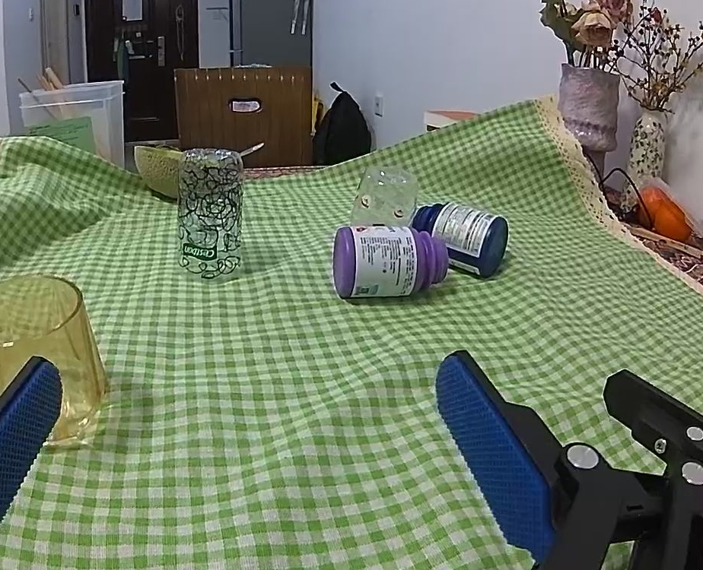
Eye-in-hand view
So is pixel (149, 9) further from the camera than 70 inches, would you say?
Yes.
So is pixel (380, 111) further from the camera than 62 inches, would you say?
Yes.
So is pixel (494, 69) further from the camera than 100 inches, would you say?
No.
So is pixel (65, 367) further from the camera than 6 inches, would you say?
Yes.
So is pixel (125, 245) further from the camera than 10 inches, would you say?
Yes.
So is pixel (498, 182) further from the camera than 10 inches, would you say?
Yes.
